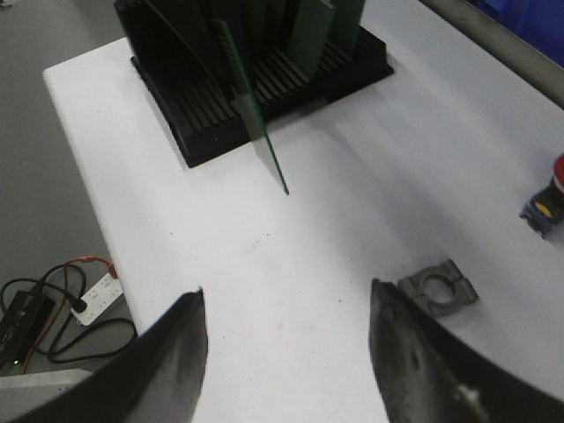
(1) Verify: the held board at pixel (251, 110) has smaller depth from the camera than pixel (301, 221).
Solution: yes
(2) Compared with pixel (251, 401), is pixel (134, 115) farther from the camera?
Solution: yes
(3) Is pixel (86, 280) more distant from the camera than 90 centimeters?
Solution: yes
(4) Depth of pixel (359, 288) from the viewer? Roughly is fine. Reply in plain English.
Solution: The z-distance from the camera to pixel (359, 288) is 38 centimeters.
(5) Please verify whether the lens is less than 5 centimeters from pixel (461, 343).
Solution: no
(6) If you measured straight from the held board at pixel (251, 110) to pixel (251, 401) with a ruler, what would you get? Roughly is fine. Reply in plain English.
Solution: Measured in 3D, the distance from the held board at pixel (251, 110) to pixel (251, 401) is 24 centimeters.
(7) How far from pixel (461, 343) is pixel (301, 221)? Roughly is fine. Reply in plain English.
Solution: distance from pixel (301, 221) to pixel (461, 343) is roughly 34 centimeters
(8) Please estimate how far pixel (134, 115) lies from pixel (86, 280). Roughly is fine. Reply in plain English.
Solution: Pixel (86, 280) lies at a distance from pixel (134, 115) of about 91 centimeters.
